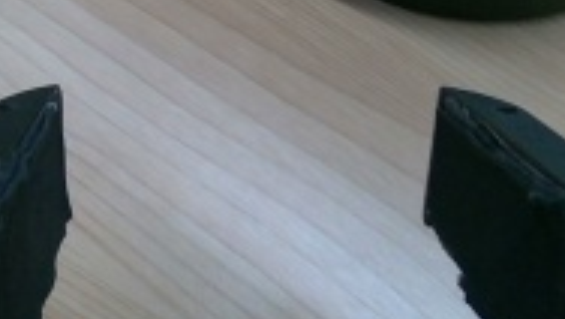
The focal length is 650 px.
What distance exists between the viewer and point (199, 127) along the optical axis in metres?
0.189

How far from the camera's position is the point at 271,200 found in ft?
0.602

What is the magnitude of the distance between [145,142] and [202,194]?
22 mm

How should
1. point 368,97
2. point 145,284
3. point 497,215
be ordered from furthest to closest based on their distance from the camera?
point 368,97, point 145,284, point 497,215

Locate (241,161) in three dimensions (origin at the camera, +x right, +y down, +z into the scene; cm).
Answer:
(-1.2, 0.0, 18.7)

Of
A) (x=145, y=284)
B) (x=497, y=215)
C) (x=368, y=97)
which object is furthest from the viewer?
(x=368, y=97)

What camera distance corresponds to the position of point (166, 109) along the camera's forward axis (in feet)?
0.621

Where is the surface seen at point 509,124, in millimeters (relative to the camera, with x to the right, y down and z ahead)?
(29, -5, 90)

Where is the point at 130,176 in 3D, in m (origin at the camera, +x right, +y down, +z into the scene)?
(-0.043, 0.005, 0.182)

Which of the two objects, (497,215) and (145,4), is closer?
(497,215)

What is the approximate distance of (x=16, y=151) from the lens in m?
0.076

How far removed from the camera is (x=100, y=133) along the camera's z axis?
0.185 m

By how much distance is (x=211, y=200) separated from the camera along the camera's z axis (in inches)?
7.16

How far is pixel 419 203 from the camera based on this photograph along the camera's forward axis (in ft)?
0.616

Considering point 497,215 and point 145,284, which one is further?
point 145,284

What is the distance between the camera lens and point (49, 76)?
0.622 feet

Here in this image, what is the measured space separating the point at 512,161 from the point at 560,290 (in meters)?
0.016

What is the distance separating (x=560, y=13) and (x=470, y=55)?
0.104 feet

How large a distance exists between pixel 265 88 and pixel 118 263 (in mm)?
66

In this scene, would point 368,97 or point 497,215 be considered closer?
point 497,215

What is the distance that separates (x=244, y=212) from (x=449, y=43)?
0.271ft

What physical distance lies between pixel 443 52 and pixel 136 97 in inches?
3.70

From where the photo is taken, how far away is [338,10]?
0.679 feet
